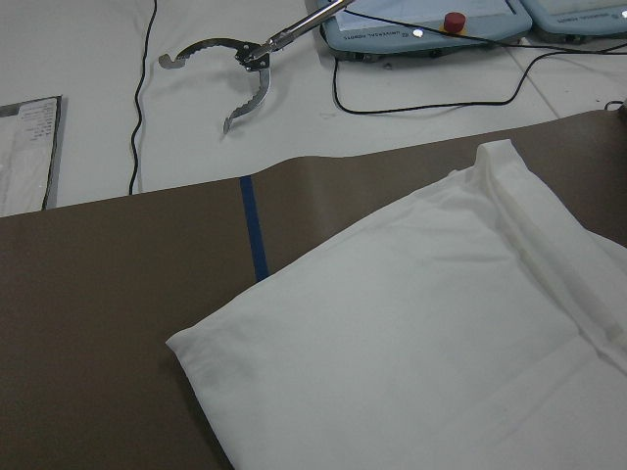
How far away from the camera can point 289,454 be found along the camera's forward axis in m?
0.277

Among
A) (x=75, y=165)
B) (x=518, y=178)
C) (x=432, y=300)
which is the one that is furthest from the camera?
(x=75, y=165)

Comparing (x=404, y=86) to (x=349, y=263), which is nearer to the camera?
(x=349, y=263)

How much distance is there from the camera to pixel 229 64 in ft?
2.172

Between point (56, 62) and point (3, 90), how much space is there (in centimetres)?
8.4

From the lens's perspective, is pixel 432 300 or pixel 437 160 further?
pixel 437 160

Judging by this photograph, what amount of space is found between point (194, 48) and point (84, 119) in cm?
17.4

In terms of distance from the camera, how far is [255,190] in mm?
394

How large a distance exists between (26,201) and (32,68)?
263 millimetres

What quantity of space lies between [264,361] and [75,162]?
402mm

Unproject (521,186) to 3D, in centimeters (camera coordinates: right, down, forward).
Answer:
(16.1, -4.0, 35.3)

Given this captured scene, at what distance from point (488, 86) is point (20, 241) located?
0.582 meters

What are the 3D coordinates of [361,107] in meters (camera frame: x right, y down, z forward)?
(0.063, -0.174, 0.607)

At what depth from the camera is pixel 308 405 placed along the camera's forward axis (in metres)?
0.293

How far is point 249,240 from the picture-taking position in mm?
366

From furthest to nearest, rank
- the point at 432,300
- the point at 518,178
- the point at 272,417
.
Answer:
the point at 518,178
the point at 432,300
the point at 272,417

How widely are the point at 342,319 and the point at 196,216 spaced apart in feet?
0.494

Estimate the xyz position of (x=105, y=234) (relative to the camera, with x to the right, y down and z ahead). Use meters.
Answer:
(-0.170, -0.003, 0.371)

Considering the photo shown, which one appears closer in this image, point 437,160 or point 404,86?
point 437,160

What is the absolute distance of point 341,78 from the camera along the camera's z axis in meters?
0.639

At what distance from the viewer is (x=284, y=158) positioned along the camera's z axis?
0.559m

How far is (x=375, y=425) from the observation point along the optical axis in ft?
0.935

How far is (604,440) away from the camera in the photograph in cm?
27.8
